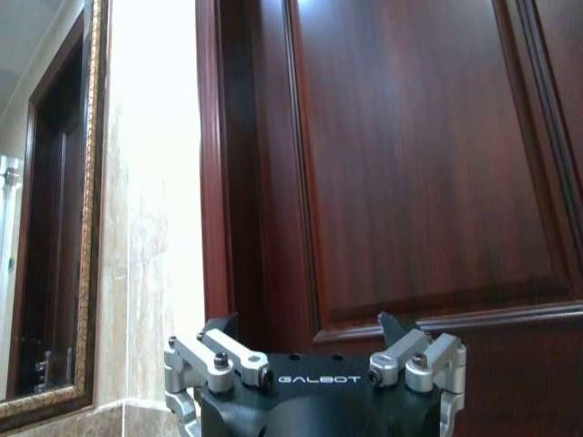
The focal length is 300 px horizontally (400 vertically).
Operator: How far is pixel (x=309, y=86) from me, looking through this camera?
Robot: 65.7 cm
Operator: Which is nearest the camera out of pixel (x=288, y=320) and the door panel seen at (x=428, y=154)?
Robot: the door panel seen at (x=428, y=154)
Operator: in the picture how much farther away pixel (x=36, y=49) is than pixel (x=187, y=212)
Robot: 70.0 cm
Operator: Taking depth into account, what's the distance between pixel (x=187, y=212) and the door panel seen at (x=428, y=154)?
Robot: 54.1 cm
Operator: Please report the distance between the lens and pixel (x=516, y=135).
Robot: 42.8 cm
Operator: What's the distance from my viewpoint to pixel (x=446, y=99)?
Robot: 48.8 cm
